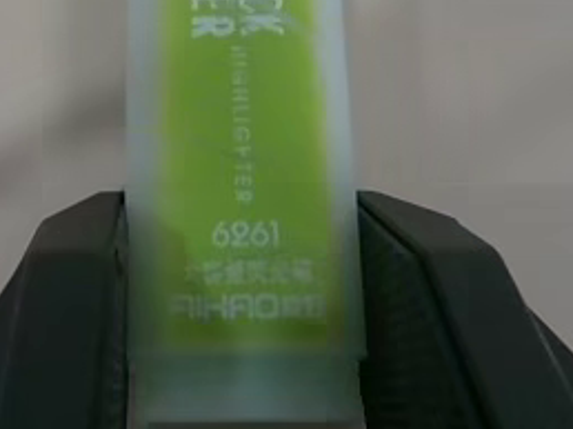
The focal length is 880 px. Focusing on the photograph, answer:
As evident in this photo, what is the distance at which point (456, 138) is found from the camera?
3.93 inches

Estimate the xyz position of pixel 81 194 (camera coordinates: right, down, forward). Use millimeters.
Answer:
(-23, -2, 94)

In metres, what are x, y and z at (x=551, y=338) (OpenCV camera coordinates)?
(0.021, 0.010, 0.073)

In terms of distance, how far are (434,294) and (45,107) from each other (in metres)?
0.048

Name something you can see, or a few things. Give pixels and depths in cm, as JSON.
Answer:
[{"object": "green highlighter", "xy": [240, 58], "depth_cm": 9.4}]

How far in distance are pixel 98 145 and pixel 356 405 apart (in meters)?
0.038

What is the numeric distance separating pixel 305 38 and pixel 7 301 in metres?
0.043

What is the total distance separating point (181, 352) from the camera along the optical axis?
8.9 centimetres

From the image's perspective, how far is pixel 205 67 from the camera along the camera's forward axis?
9.4 cm

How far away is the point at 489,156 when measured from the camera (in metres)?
0.101

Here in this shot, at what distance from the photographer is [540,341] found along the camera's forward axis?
7.1cm

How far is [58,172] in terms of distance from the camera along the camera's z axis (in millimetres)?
95

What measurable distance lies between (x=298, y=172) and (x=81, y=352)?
1.31 inches

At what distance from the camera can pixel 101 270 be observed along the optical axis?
75mm

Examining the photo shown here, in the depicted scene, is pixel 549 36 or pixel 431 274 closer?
pixel 431 274

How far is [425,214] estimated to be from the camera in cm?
9.2
